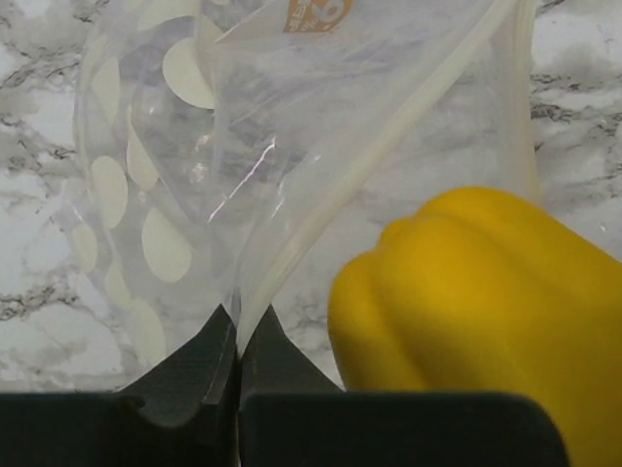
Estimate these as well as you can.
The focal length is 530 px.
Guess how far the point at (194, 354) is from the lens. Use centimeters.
9.4 cm
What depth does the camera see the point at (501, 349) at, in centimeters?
9.8 cm
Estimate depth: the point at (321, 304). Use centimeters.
31.3 cm
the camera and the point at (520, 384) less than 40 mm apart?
nope
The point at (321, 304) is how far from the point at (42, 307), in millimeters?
201 mm
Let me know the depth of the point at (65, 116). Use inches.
14.0 in
